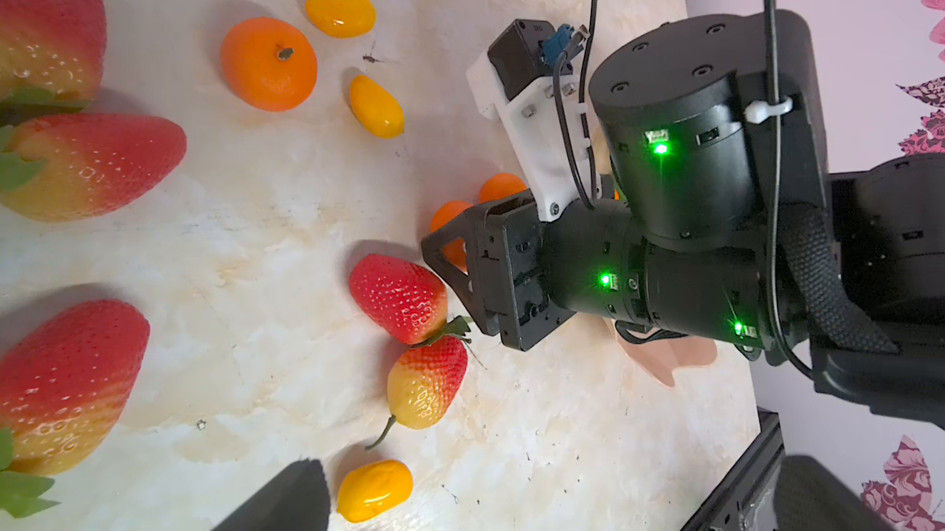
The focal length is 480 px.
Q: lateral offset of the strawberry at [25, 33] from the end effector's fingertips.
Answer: left by 17.8 centimeters
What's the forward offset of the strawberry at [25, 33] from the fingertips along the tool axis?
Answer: 11.1 centimeters
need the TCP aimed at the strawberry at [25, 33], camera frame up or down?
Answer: up
